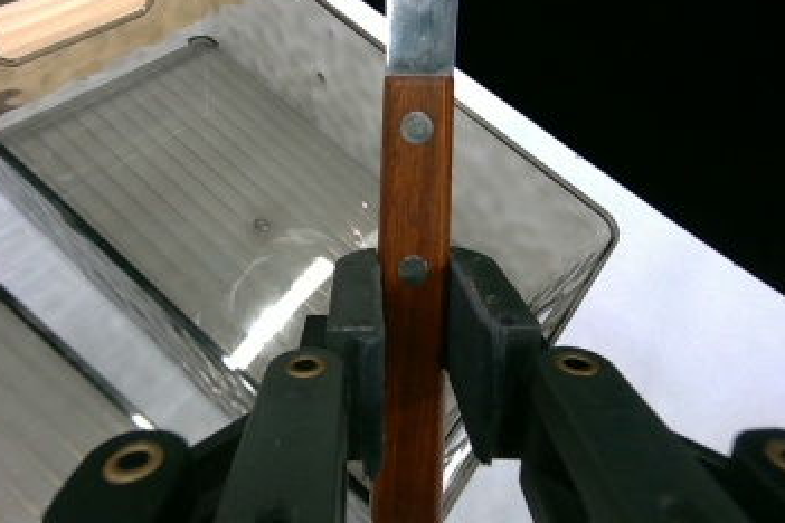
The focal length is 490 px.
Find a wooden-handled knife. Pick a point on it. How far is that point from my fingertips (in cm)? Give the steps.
Where the fingertips would meet: at (412, 287), depth ≈ 11.4 cm
Wooden-handled knife: at (414, 211), depth ≈ 8.8 cm
Forward = object depth - fingertip depth = 8.8 - 11.4 = -2.6 cm
Right of the fingertips ≈ -0.2 cm
Down from the fingertips ≈ -1.5 cm
Straight-line distance = √(forward² + right² + down²) = √((-2.6)² + (-0.2)² + (-1.5)²) = 3.0 cm
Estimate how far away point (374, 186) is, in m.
0.280
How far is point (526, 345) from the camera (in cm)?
7.0
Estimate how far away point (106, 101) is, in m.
0.266
